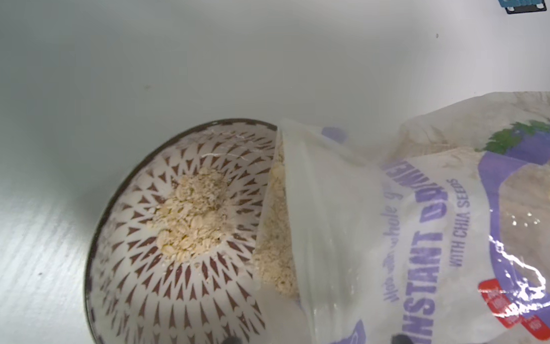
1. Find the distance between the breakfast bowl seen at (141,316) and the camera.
6.4in
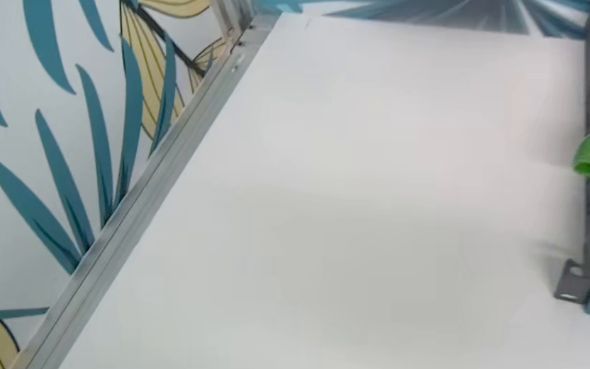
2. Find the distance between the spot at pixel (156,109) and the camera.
21.0in
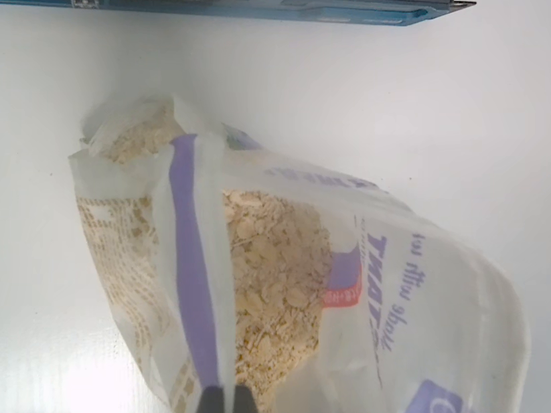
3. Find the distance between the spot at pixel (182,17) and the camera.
10.5in
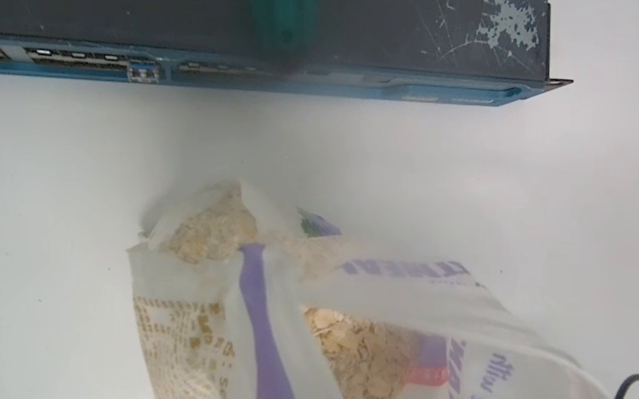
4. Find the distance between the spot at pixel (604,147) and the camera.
14.0in
